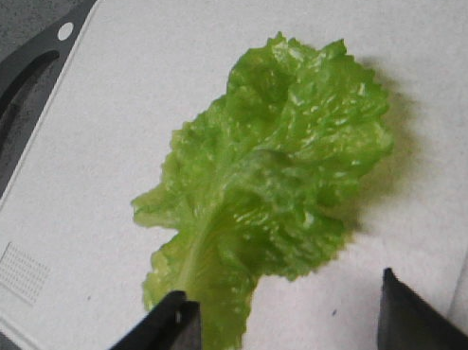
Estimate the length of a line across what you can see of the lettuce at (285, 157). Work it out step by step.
True span ≈ 12.8 cm
Opposite edges: (159, 301), (365, 68)
Span in pixels = √((365 − 159)² + (301 − 68)²) = 311 px
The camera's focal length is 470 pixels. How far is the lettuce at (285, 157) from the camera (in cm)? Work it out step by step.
Distance = focal length × true span / span in pixels = 470 × 12.8 / 311 = 19.3 cm
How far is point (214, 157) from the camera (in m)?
0.220
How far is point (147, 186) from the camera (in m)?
0.254
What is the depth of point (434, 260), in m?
0.171
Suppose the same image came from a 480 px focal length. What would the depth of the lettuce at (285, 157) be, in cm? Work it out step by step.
Distance = focal length × true span / span in pixels = 480 × 12.8 / 311 = 19.8 cm
